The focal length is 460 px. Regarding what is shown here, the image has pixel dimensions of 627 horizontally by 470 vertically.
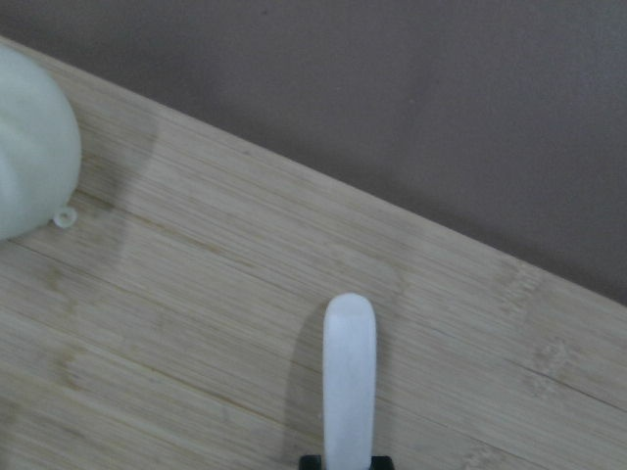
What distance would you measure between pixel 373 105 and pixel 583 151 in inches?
3.14

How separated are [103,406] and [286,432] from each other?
6.5 centimetres

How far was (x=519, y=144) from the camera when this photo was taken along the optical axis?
0.17 metres

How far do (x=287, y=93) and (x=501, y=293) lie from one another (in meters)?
0.10

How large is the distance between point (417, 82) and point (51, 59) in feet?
0.42

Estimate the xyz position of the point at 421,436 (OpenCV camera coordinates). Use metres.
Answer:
(0.039, 0.071, 0.164)

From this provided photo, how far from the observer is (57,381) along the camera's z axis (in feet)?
0.53

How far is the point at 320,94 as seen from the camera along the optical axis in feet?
0.55

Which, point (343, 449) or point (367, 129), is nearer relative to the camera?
point (343, 449)

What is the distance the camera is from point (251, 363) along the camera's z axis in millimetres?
160

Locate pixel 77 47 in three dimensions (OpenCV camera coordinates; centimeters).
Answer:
(-8.6, -6.9, 16.5)

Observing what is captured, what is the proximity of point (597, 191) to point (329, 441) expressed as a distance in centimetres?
13.2

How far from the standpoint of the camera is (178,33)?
16.5 cm

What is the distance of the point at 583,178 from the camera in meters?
0.17

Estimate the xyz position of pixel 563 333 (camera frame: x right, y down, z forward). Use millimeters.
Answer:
(89, 34, 162)

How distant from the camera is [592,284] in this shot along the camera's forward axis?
0.17 m

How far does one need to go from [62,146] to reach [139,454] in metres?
0.11

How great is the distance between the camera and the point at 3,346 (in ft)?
0.52

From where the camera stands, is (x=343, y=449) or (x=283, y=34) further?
(x=283, y=34)

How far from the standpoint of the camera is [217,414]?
0.530 feet
